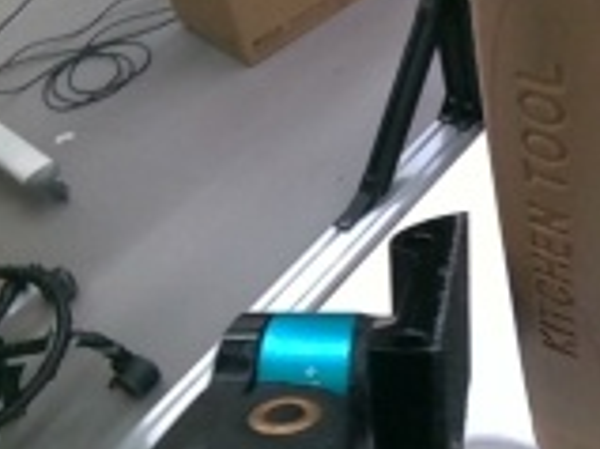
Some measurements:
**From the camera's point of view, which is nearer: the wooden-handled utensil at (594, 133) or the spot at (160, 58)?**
The wooden-handled utensil at (594, 133)

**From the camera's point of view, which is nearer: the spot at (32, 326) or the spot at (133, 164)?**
The spot at (32, 326)

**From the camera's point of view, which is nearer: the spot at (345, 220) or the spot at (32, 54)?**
The spot at (345, 220)

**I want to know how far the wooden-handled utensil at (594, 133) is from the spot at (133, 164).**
About 5.5 feet

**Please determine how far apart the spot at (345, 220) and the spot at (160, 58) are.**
About 2.4 feet

